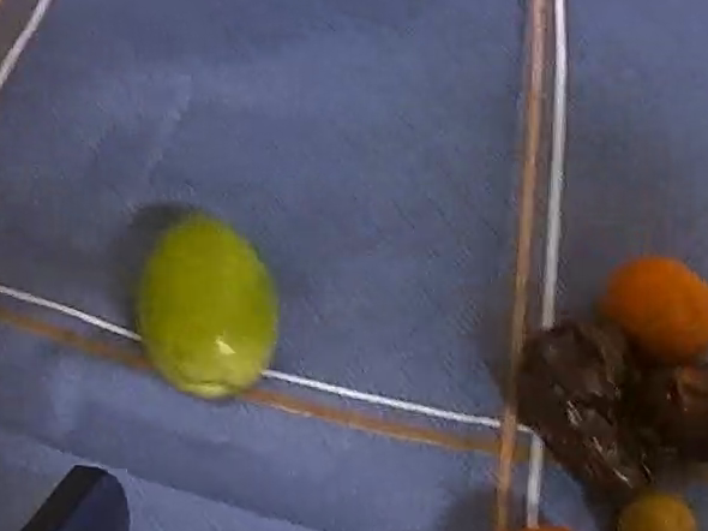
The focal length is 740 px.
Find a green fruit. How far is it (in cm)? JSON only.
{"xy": [205, 298], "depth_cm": 17.8}
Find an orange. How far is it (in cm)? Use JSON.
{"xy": [658, 303], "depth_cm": 20.6}
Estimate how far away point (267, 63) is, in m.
0.243
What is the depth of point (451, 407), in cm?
21.0
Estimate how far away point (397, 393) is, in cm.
20.9
